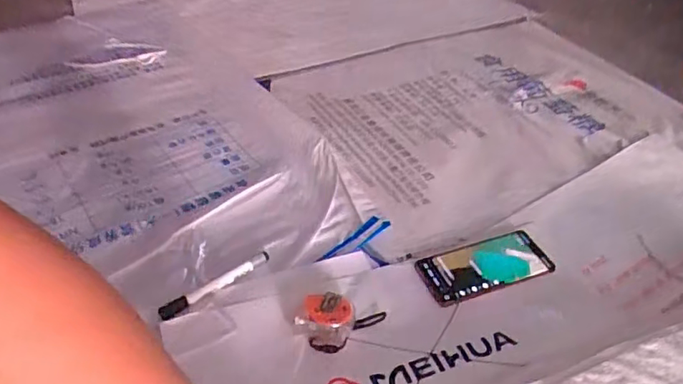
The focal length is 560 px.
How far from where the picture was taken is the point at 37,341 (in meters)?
0.28

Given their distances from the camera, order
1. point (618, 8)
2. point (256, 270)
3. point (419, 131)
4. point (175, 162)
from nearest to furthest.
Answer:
point (256, 270), point (175, 162), point (419, 131), point (618, 8)

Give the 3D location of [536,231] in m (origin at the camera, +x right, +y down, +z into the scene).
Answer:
(0.269, 0.054, 0.771)

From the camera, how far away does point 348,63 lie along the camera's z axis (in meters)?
1.15

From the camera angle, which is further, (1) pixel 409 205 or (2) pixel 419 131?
(2) pixel 419 131

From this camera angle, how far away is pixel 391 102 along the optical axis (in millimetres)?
1016

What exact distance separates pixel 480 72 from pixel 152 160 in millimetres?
658

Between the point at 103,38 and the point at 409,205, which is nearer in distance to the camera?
the point at 409,205

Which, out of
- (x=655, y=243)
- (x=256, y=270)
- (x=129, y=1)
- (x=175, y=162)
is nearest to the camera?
(x=256, y=270)

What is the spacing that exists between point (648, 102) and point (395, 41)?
51.9 centimetres

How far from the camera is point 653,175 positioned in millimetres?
884

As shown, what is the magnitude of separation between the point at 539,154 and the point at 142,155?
0.64 meters

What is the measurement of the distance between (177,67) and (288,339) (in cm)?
69.7

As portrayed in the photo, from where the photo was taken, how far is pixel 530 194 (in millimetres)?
844

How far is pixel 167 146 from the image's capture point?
89.2 centimetres

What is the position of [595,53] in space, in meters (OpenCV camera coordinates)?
(0.517, -0.282, 1.139)

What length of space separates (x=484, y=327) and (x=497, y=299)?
49mm

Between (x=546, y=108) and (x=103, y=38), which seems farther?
(x=103, y=38)

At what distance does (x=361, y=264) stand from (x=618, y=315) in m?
0.32

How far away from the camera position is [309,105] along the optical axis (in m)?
1.04

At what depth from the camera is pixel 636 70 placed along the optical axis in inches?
41.94

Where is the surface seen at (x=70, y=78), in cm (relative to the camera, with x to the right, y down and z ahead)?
(-50.7, -21.2, 104.7)

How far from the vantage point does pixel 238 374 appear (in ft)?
1.94
